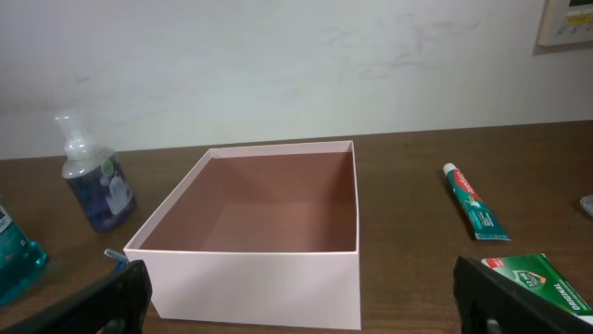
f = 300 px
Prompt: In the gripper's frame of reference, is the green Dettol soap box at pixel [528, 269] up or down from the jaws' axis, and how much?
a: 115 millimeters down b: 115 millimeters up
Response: a: 115 millimeters down

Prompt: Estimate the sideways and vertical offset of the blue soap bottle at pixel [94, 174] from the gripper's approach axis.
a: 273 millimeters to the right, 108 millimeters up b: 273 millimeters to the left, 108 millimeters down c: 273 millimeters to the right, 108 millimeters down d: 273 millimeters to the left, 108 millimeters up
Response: b: 273 millimeters to the left, 108 millimeters down

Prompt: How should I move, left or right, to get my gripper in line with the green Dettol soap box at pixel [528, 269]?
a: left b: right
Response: b: right

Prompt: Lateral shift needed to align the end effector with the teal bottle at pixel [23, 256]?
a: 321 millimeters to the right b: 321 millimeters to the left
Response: b: 321 millimeters to the left

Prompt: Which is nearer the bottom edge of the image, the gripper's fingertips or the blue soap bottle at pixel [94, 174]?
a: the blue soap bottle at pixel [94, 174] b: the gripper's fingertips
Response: b: the gripper's fingertips

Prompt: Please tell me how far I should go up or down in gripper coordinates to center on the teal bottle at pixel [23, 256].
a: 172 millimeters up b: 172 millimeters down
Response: b: 172 millimeters down

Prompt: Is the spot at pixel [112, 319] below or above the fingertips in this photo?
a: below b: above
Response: a: below

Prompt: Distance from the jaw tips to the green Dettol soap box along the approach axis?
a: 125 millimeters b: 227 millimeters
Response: a: 125 millimeters

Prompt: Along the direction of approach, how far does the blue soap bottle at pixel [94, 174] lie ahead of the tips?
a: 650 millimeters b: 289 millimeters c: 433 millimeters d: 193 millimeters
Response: b: 289 millimeters

